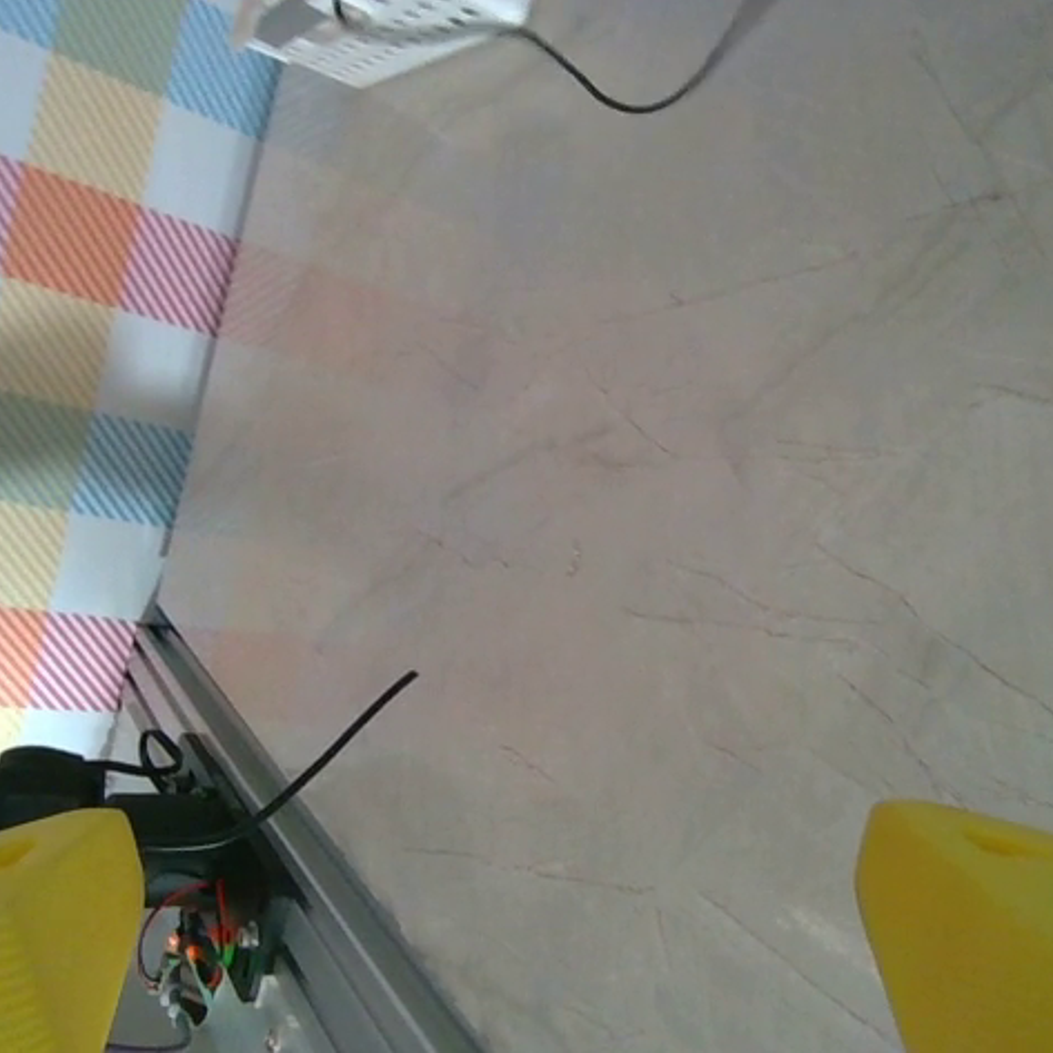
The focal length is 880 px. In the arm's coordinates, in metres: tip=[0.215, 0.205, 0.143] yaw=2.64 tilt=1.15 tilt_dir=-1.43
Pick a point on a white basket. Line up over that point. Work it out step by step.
White basket: pixel (297, 30)
Spot straight below the gripper: (1050, 846)
Offset right in the image ≈ -0.223 m
Offset up in the image ≈ 0.374 m
Image right, in the arm's axes = (cos(yaw), sin(yaw)) = (cos(2.64), sin(2.64)) = (-0.877, 0.481)
Image up, in the arm's axes = (-sin(yaw), cos(yaw)) = (-0.481, -0.877)
Move = offset right × image right + offset up × image up = -0.223 × (-0.877, 0.481) + 0.374 × (-0.481, -0.877) = (0.016, -0.435) m
Goal = tip + move = (0.215, 0.205) + (0.016, -0.435) = (0.231, -0.230) m
Distance to move = √(0.016² + (-0.435)²) = 0.435 m
Lined up to begin with (within 0.02 m)? 0.435 ≥ 0.02, so no
